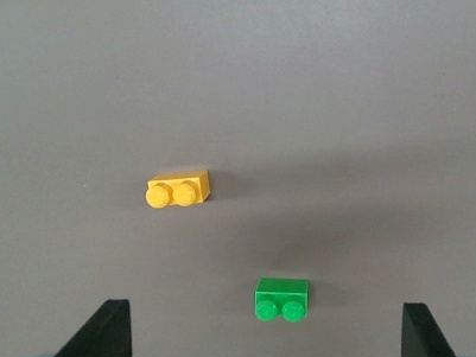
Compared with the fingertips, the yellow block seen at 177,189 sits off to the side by 13 cm left.
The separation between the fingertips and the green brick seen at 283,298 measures 40 cm.
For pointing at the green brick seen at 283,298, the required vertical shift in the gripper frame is down.
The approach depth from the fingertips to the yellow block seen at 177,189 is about 36 cm.
